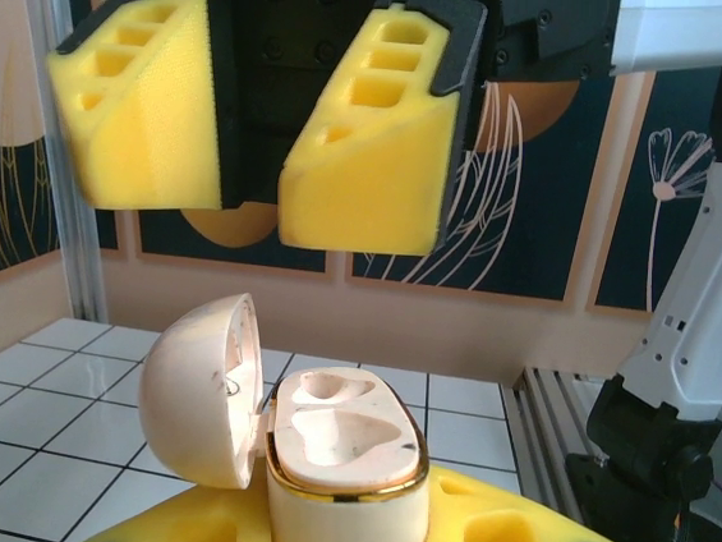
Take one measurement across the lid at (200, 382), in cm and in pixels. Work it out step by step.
Physical size ≈ 2.7 cm
Opposite edges: (195, 309), (207, 485)
Apparent size = √((207 - 195)² + (485 - 309)²) = 176 px
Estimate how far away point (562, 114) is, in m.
0.639
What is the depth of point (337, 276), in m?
0.778
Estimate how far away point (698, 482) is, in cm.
39.1
